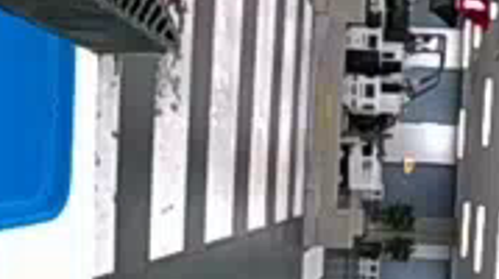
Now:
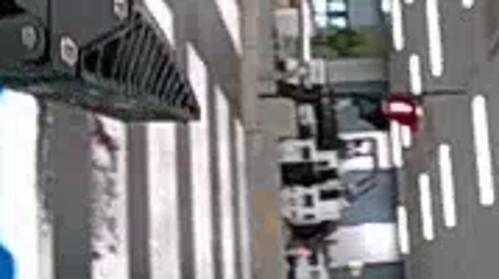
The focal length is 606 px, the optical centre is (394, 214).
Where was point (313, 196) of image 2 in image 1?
[374, 87]
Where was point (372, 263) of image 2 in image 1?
[425, 163]
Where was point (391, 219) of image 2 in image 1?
[451, 120]
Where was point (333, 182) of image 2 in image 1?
[396, 76]
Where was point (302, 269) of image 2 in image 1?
[355, 158]
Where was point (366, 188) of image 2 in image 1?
[429, 86]
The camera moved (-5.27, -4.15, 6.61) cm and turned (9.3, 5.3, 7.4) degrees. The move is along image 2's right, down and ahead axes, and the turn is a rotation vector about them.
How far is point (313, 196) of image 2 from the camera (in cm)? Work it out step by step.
Same point in image 1: (374, 87)
Lens distortion: small
Corrected for the turn = (374, 87) rotated by (-9.3, -5.3, -7.4) degrees = (309, 193)
Shift in x = 309 - 313 = -4 px, too small to triangulate
Estimated depth ≈ 777.2 cm
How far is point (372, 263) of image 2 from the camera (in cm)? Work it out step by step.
Same point in image 1: (425, 163)
Lens distortion: small
Corrected for the turn = (425, 163) rotated by (-9.3, -5.3, -7.4) degrees = (368, 261)
Shift in x = 368 - 372 = -4 px, too small to triangulate
Estimated depth ≈ 854.9 cm
